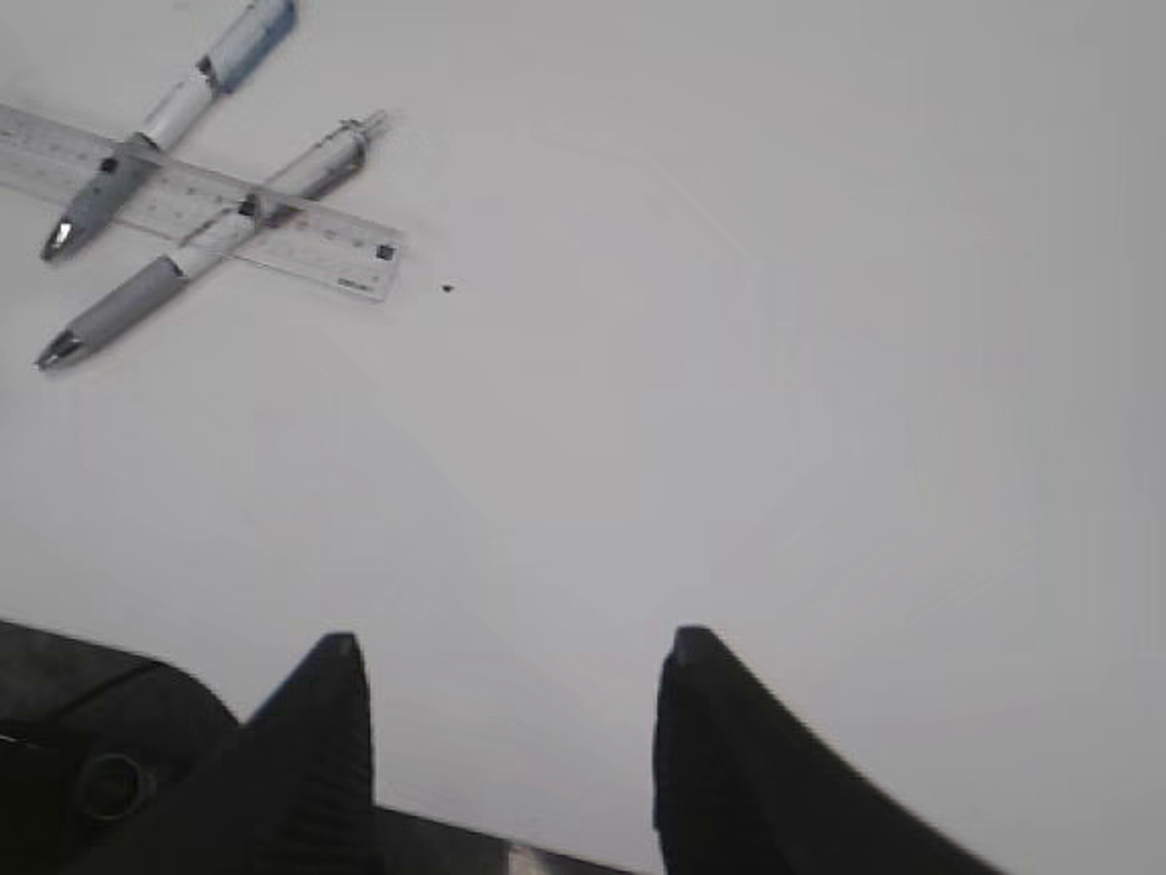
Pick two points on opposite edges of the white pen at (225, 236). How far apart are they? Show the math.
Real span ≈ 14.9 cm
Endpoints: (41, 370), (386, 121)
Apparent span = √((386 - 41)² + (370 - 121)²) = 425 px
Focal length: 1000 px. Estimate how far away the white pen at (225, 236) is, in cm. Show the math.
Depth = focal length · real span / apparent span = 1000 · 14.9 / 425 = 35.1 cm
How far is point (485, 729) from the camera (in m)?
0.303
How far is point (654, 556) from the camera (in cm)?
32.2
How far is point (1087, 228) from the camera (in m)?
0.367
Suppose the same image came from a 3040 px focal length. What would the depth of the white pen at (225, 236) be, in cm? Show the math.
Depth = focal length · real span / apparent span = 3040 · 14.9 / 425 = 106.6 cm
